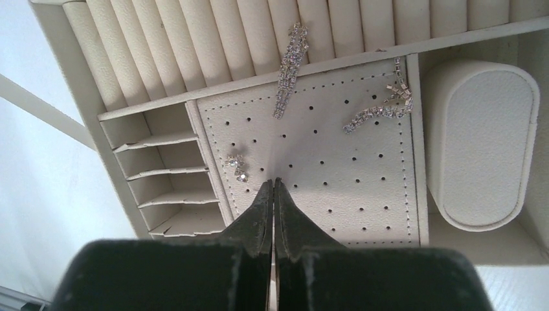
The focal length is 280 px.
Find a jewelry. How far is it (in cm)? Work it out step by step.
Location: (298, 46)
Edge pixels: (278, 119), (302, 26)
Size in pixels = √((302 − 278)² + (119 − 26)²) = 96 px
Physical size ≈ 4.3 cm
Depth = focal length × physical size ÷ size in pixels = 280 × 4.3 ÷ 96 = 12.5 cm
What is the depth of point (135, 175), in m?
0.173
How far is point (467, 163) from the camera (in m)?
0.114
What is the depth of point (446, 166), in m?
0.117
